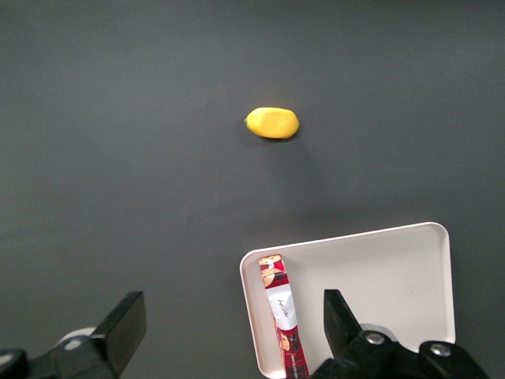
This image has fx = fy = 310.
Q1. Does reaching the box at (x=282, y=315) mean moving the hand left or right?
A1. Looks like right.

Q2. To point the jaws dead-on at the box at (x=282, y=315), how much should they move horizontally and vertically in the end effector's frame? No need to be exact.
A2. Move the gripper 6cm to the right and 19cm down.

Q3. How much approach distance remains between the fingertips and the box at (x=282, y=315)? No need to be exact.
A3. About 30cm, forward only.

